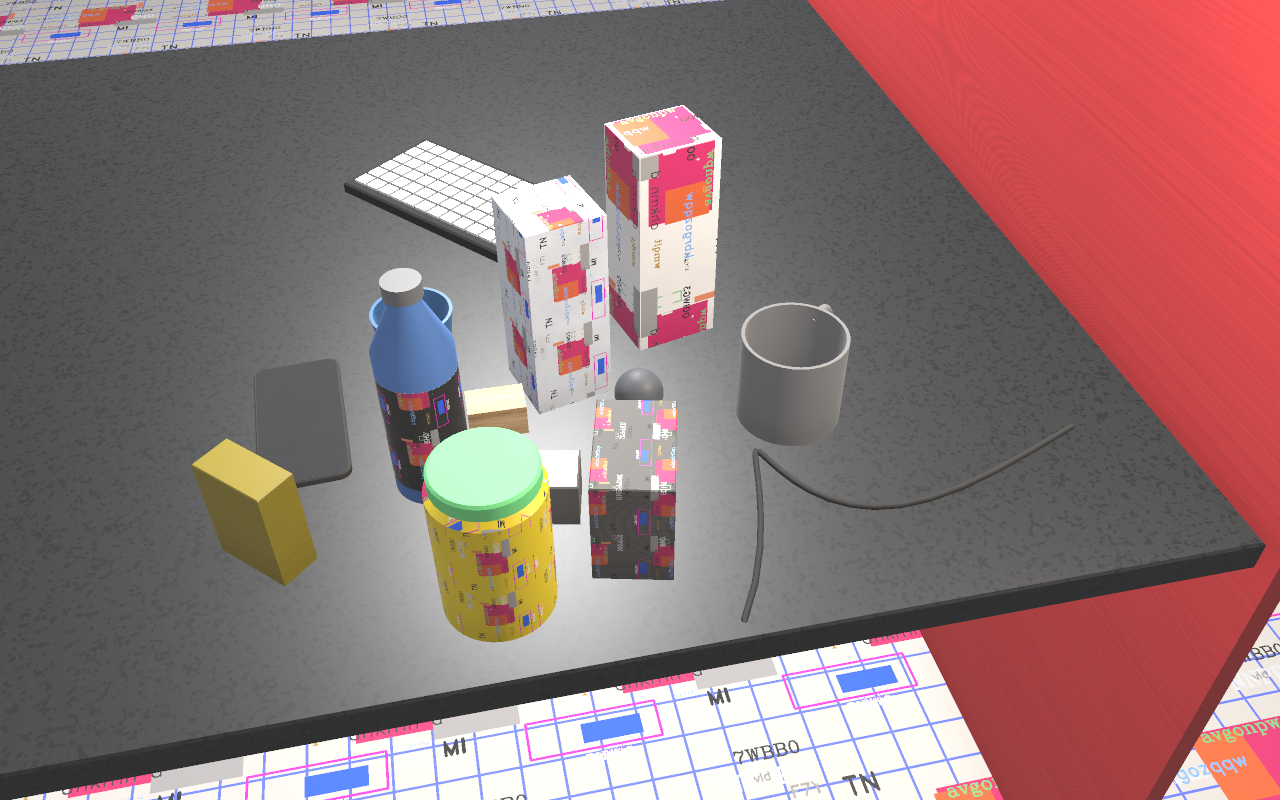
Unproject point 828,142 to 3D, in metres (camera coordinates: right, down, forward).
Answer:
(0.227, -0.310, 1.347)

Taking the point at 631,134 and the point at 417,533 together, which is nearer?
the point at 417,533

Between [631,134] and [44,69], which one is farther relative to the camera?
[44,69]

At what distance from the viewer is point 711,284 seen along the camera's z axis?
1037 mm

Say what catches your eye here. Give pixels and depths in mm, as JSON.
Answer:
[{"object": "box", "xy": [633, 489], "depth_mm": 779}, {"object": "mug", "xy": [788, 391], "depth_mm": 911}]

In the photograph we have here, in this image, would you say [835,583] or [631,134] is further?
[631,134]

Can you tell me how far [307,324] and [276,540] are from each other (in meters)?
0.33

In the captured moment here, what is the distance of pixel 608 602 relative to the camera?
0.83 m

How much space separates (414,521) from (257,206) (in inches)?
20.95

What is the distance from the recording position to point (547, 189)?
0.91 meters

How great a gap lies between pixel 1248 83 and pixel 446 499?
26.03 inches

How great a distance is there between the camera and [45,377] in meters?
1.02

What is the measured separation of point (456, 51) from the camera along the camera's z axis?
1543 millimetres

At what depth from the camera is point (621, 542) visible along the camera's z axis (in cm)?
81.4

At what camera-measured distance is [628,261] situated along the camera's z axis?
3.297 feet

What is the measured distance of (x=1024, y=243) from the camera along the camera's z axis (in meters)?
1.18

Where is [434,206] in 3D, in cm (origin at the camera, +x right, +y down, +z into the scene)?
(-22.3, -21.0, 121.1)

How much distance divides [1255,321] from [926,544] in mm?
306
